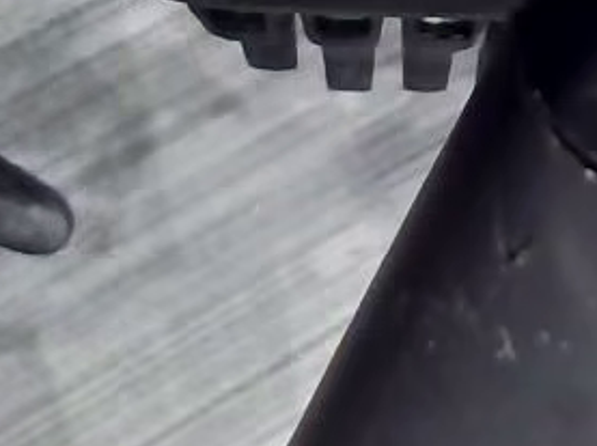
Estimate depth: the spot at pixel x=481, y=136.
=> Roughly 5.9 cm.
What's farther from the viewpoint: the spot at pixel x=207, y=70 or the spot at pixel x=248, y=307?
=> The spot at pixel x=248, y=307.
quick q: the spot at pixel x=31, y=233 under 20 cm from the cam? (Y/N)
=> N.
How far would I have to move to get from the spot at pixel x=31, y=233 to the spot at pixel x=63, y=9 in a straight line?
=> Roughly 20.3 cm.
